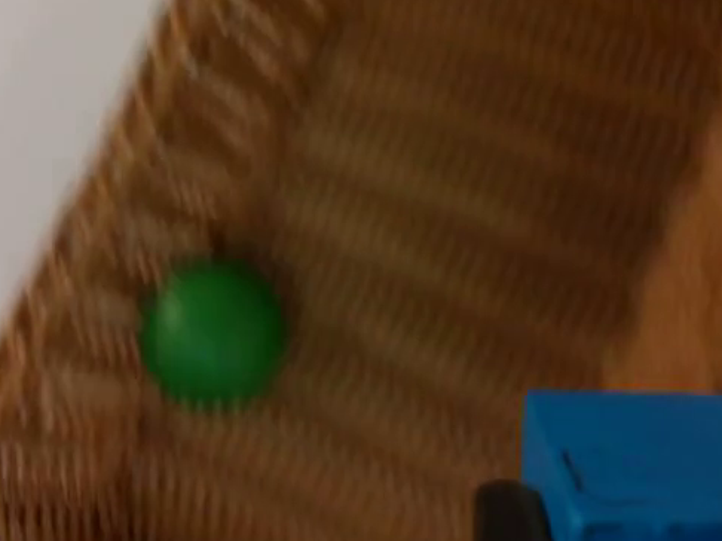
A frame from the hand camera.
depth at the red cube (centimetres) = not in this picture
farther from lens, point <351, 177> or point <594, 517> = point <351, 177>
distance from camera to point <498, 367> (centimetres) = 28
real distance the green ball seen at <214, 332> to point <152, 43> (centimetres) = 9
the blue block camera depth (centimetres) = 10
